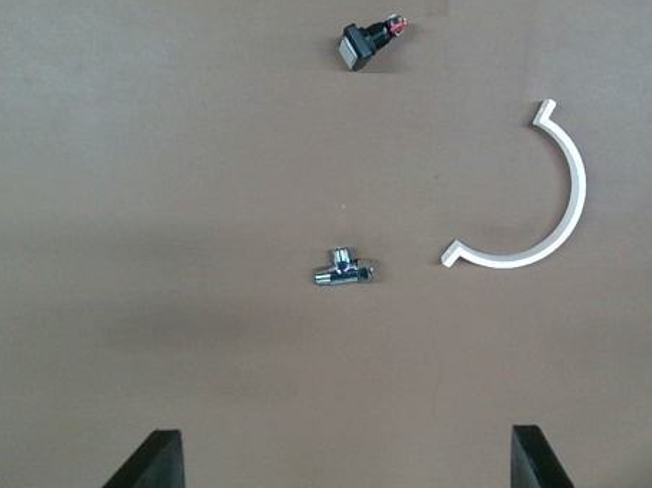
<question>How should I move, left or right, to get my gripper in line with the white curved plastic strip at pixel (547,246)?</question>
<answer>Right</answer>
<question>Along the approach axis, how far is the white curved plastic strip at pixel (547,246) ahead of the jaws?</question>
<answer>407 mm</answer>
